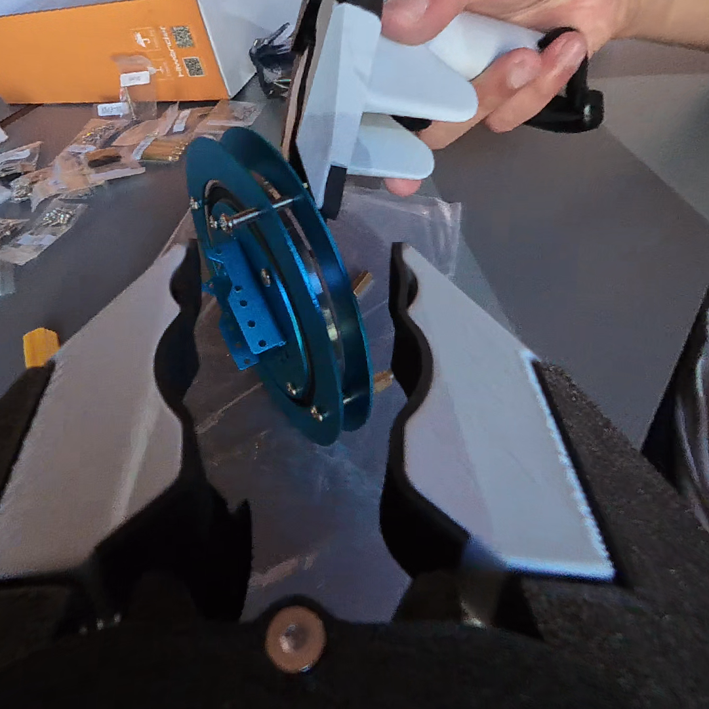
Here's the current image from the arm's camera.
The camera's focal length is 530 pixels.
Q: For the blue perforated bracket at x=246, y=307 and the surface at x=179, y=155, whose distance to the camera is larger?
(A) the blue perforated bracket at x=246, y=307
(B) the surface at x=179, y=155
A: B
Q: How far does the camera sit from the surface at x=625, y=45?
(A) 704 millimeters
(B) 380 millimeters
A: B
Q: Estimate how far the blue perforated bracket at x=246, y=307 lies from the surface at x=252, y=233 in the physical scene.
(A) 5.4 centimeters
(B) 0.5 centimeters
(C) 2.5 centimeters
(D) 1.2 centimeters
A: C
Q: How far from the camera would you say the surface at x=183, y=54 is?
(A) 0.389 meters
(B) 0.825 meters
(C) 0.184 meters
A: A
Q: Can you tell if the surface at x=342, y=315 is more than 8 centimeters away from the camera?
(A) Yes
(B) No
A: A
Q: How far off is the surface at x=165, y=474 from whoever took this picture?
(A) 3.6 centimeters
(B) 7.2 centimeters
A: B
